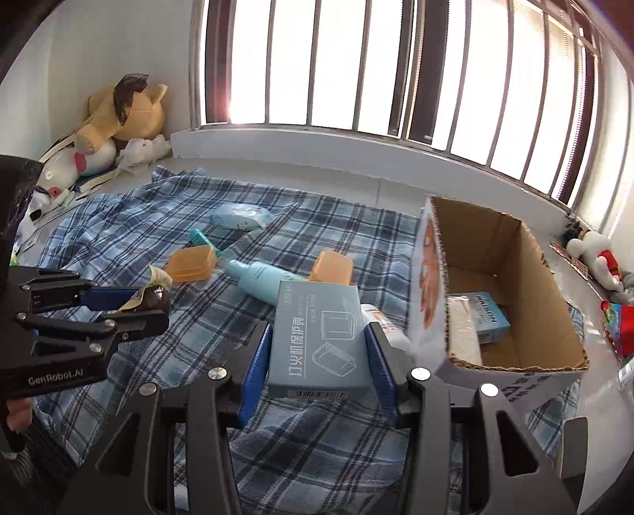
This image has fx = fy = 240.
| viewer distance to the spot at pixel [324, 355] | 10.4 centimeters |
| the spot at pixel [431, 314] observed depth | 15.1 centimeters |
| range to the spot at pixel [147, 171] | 55.8 centimeters |
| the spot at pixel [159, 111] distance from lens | 56.6 centimeters |
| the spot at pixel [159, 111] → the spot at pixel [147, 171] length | 23.6 centimeters |
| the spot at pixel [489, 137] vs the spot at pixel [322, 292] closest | the spot at pixel [322, 292] |
